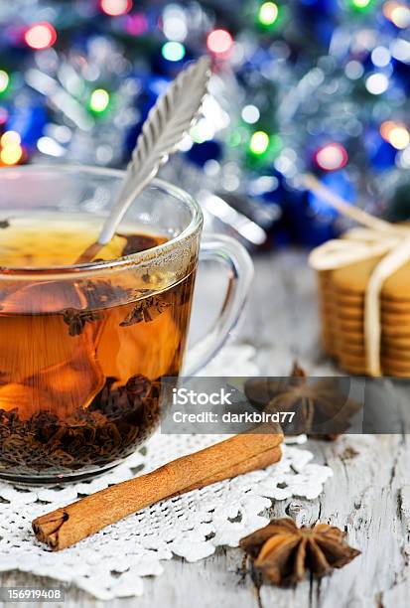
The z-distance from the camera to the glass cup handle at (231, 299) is 44 centimeters.
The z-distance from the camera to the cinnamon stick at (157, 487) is 40 centimeters.
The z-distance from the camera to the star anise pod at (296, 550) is 38 centimeters.
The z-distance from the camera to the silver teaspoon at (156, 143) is 43 centimeters.
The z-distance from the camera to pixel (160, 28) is 57 centimeters.
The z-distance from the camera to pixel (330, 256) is 49 centimeters.
